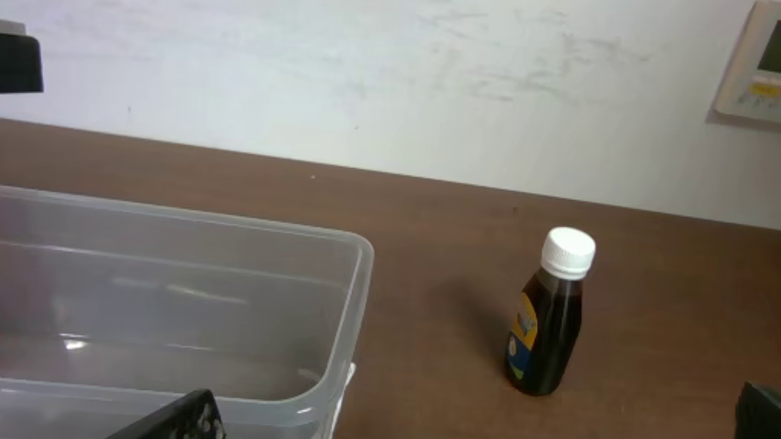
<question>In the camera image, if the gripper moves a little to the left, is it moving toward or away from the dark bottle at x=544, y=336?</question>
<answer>Away from.</answer>
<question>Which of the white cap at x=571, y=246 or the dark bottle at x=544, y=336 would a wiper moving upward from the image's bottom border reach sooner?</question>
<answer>The dark bottle.</answer>
